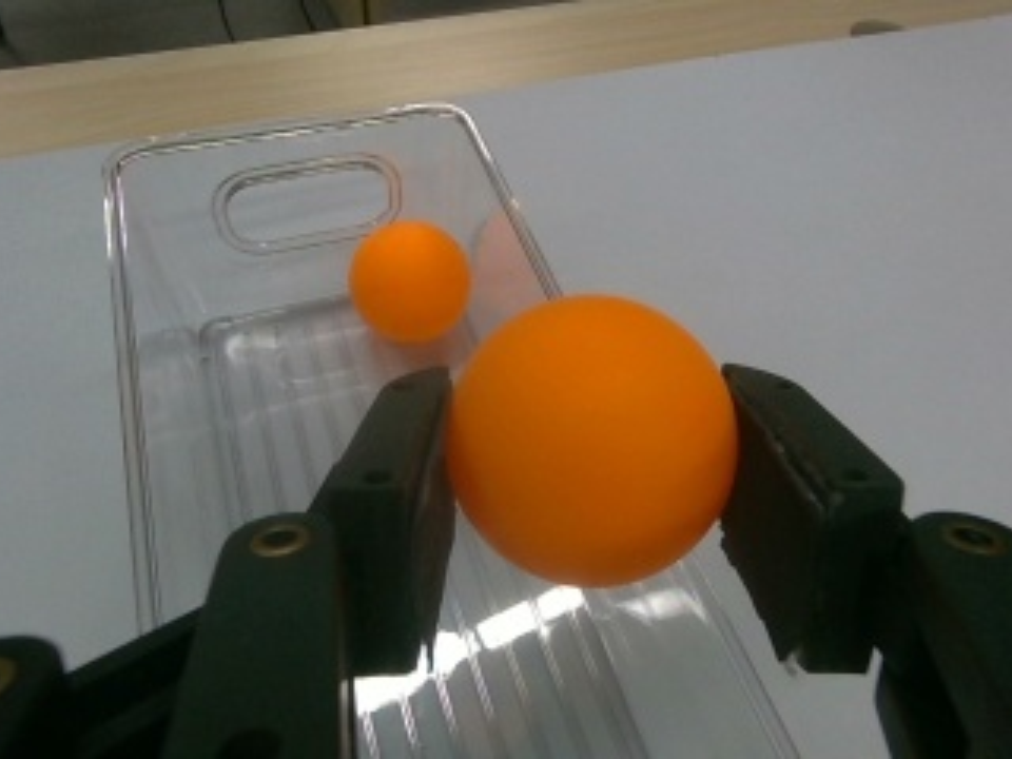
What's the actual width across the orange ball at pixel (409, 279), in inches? Maybe 1.5 in.
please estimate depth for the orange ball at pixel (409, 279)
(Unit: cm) 21.6 cm.
